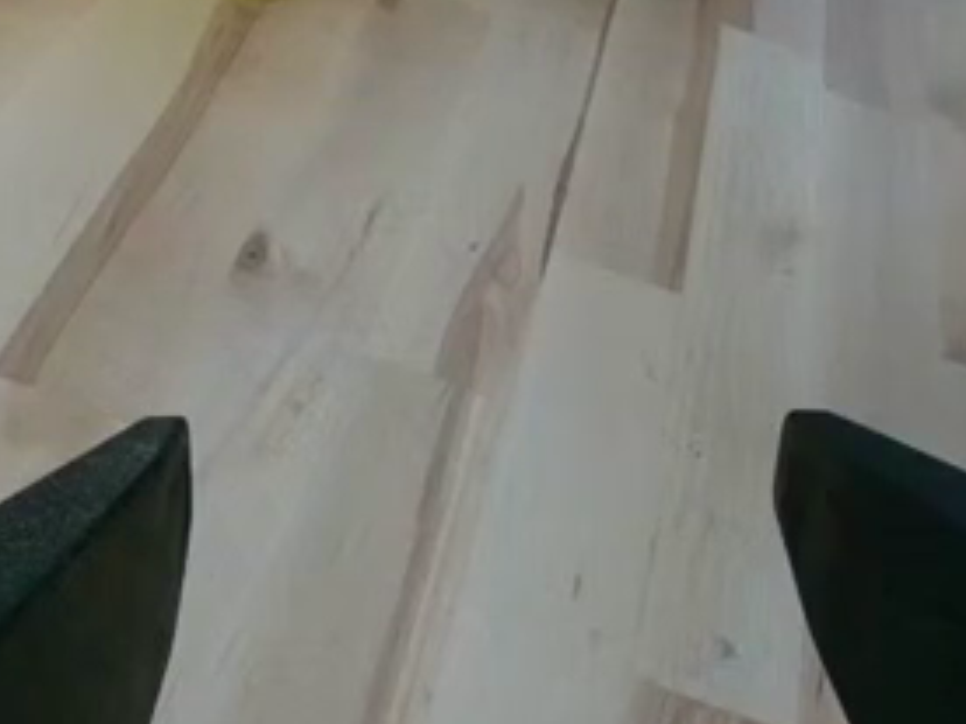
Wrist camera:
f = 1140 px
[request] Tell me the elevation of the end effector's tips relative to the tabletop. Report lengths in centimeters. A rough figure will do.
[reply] About 16 cm.
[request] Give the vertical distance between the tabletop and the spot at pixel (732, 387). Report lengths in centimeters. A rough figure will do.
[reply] About 0 cm.
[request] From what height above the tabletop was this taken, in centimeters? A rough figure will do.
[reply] About 25 cm.
